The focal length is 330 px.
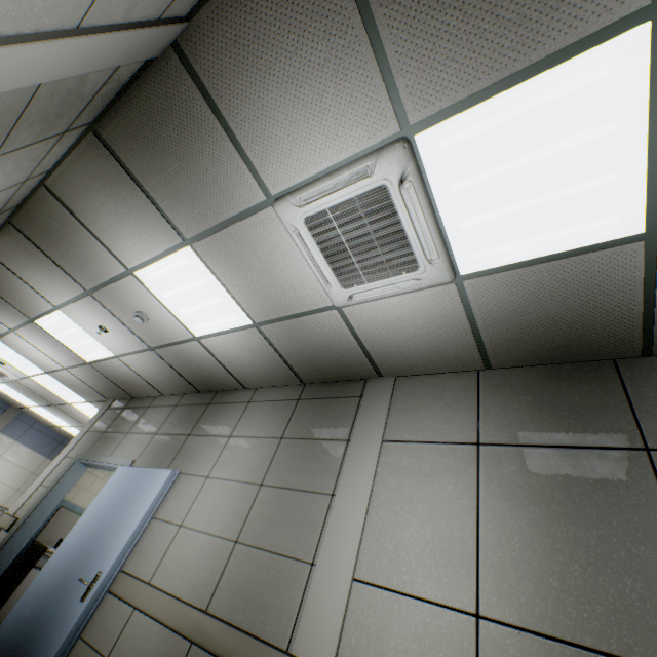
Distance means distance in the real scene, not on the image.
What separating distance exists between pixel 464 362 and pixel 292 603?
7.25ft

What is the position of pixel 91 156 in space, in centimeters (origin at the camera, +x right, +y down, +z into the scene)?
(-182, -132, 253)

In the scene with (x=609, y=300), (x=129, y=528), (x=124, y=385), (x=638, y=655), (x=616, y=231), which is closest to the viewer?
(x=638, y=655)

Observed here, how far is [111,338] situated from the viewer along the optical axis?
4.62m

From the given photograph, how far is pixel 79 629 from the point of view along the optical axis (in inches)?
107

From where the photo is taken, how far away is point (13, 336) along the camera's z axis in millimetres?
5742

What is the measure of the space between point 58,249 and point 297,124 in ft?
10.4

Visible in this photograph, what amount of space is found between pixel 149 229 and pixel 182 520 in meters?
2.83

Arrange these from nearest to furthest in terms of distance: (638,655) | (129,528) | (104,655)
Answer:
1. (638,655)
2. (104,655)
3. (129,528)

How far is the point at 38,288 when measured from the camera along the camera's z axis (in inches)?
168

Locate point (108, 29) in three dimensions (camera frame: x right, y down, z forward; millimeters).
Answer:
(-914, -1242, 1363)

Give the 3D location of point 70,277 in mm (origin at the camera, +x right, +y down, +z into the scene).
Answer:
(-3021, -595, 3844)

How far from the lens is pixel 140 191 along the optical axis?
262cm

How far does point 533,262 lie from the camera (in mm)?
2068

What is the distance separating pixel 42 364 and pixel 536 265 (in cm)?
814

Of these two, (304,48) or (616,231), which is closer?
(304,48)

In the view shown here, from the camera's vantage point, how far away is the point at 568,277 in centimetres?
205

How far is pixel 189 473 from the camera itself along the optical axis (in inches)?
148

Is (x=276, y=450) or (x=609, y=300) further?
(x=276, y=450)

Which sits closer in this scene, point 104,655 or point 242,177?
point 242,177

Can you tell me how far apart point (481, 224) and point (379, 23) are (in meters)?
1.15

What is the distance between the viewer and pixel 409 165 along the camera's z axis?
1853 millimetres

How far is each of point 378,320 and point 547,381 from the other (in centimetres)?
137
